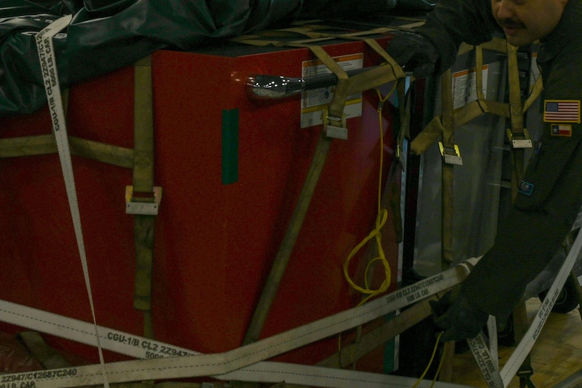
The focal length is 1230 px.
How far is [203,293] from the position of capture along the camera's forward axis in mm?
3306

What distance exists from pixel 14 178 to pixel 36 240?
194 millimetres

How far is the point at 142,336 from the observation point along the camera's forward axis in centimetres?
341

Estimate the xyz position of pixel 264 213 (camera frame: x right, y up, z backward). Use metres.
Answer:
(-0.07, -0.05, -3.39)

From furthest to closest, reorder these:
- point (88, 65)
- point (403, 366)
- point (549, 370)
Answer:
point (549, 370)
point (403, 366)
point (88, 65)

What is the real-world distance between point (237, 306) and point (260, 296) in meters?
0.11

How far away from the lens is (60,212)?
11.4ft

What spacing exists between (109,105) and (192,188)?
0.34 meters

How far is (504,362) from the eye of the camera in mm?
4762

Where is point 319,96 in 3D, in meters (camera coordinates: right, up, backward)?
(0.08, 0.28, -3.51)

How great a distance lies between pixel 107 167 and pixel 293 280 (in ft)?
2.15

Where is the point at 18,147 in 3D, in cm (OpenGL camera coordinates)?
(-77, 13, -343)

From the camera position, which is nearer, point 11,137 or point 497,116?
point 11,137

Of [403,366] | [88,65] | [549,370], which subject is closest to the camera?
[88,65]

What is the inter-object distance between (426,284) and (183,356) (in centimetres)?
112

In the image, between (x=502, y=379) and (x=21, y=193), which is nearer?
(x=21, y=193)

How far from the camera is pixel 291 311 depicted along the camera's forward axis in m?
3.64

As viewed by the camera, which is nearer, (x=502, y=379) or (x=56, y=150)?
(x=56, y=150)

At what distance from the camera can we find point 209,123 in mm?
3194

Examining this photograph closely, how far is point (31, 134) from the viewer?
3.44 m

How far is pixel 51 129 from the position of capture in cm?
343

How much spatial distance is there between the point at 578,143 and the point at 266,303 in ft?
3.07

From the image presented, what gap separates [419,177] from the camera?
13.6 feet
